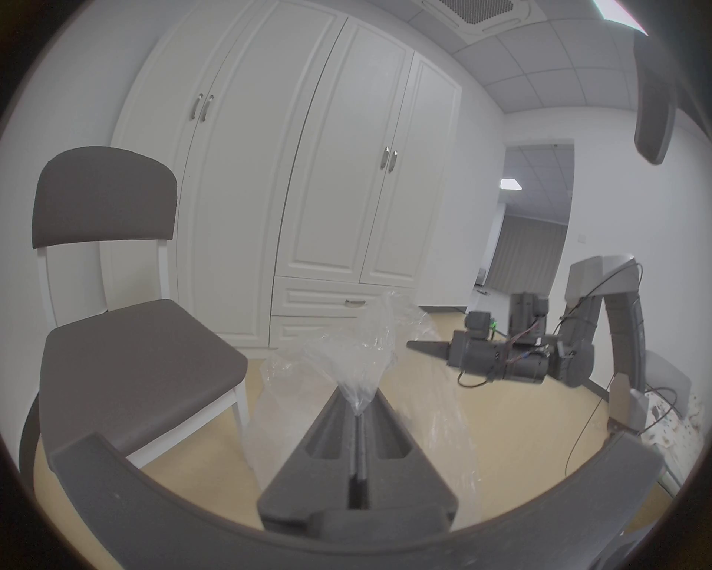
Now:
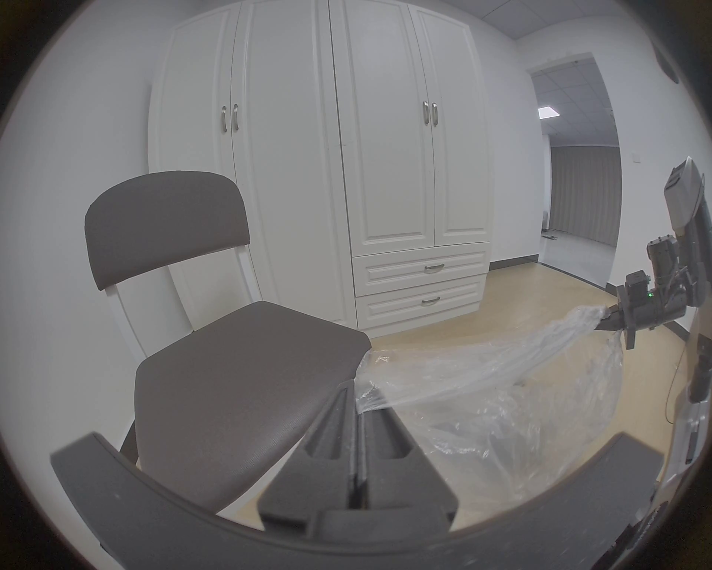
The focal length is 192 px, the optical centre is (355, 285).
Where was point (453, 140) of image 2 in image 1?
[402, 189]
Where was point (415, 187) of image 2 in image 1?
[352, 223]
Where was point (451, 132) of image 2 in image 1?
[402, 181]
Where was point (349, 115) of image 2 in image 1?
[310, 140]
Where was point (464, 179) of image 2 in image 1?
[402, 227]
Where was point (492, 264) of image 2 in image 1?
[419, 308]
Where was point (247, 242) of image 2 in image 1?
[169, 237]
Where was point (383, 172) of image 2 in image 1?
[325, 202]
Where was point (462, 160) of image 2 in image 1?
[405, 209]
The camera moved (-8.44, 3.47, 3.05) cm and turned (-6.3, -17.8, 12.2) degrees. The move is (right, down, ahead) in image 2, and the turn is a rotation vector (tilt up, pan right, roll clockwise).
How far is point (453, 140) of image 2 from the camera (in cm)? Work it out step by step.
Same point in image 1: (402, 189)
Lens distortion: too large to triangulate
Depth ≈ 67.9 cm
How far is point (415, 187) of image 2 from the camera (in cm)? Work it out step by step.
Same point in image 1: (352, 223)
Lens distortion: too large to triangulate
Depth ≈ 73.3 cm
